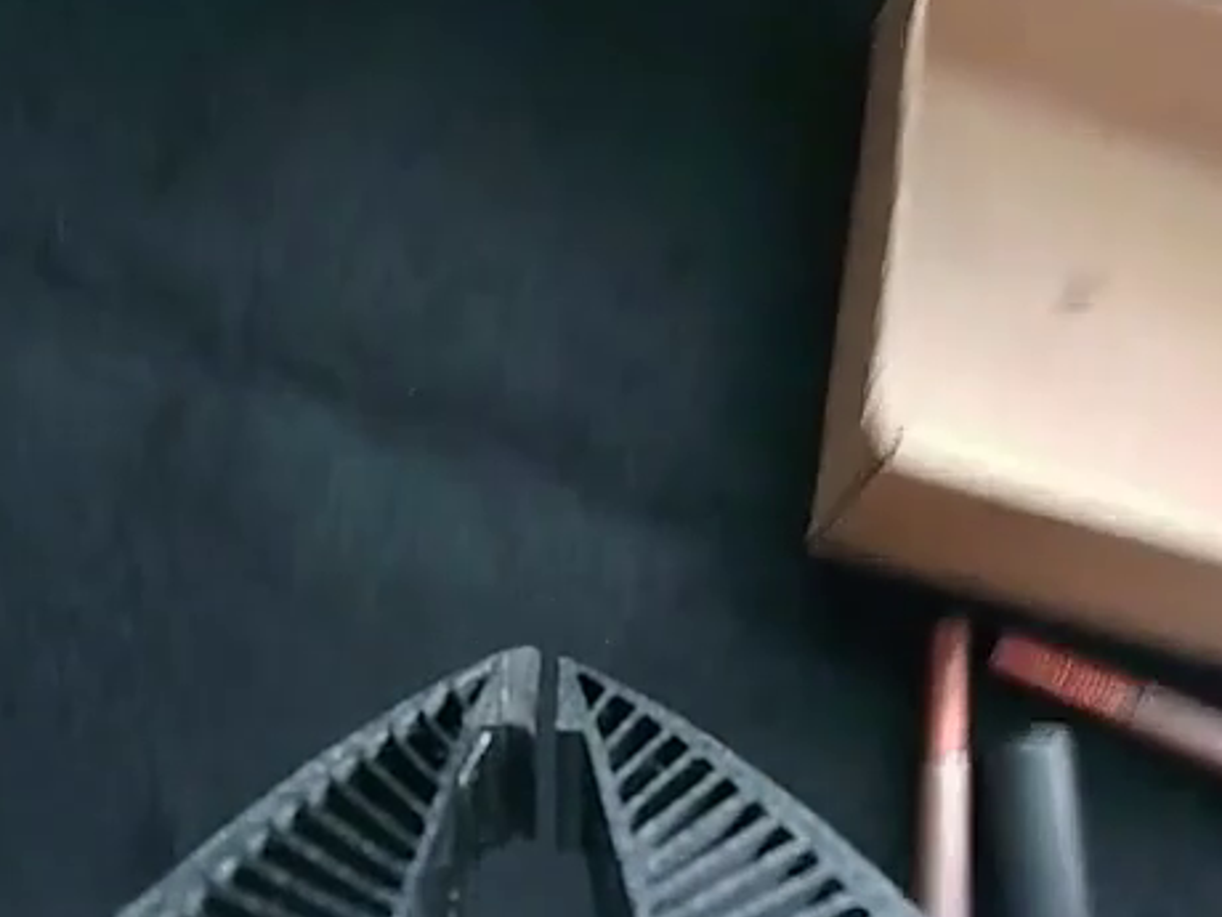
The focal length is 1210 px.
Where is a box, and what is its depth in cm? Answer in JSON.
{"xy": [1077, 559], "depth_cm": 20.4}
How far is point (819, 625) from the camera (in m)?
0.216
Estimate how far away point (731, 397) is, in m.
0.235
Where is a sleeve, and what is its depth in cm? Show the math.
Pixel: (1037, 833)
Endpoints: (980, 842), (1086, 831)
Size in the image = sqrt((1086 - 980)^2 + (842 - 831)^2) = 107 px
Actual size: about 1.7 cm
Distance from the camera = focal length * actual size / size in the image = 1210 * 1.7 / 107 = 19.2 cm
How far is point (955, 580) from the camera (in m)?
0.221
